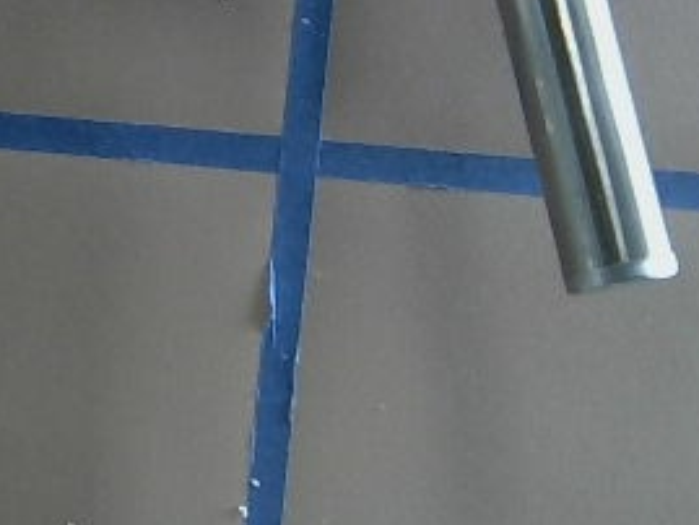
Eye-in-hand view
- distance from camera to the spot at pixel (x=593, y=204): 0.213 m
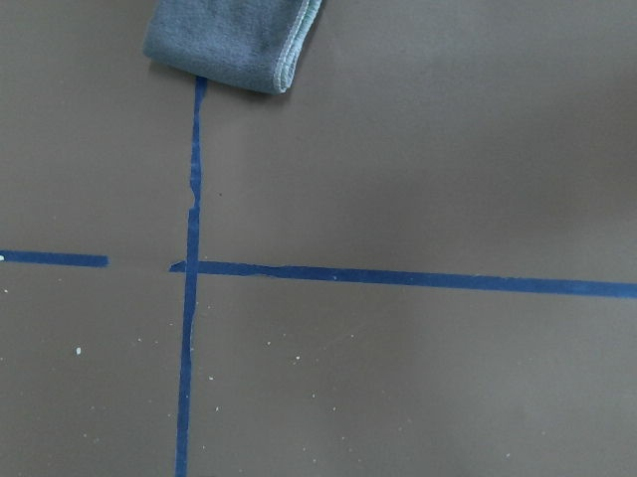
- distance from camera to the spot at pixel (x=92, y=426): 0.370 m
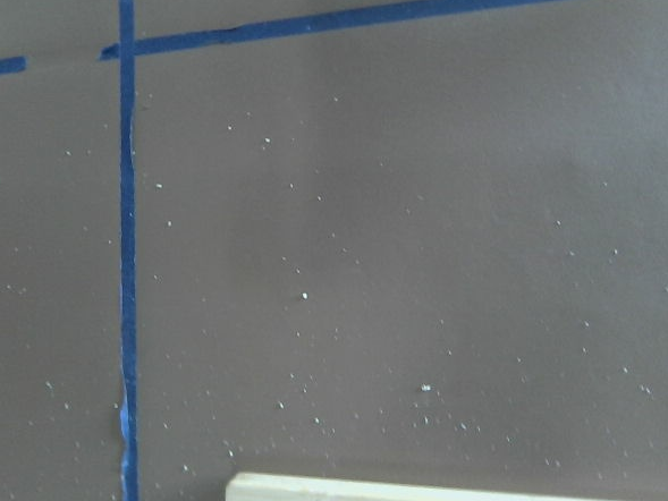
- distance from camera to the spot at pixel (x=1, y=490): 0.352 m
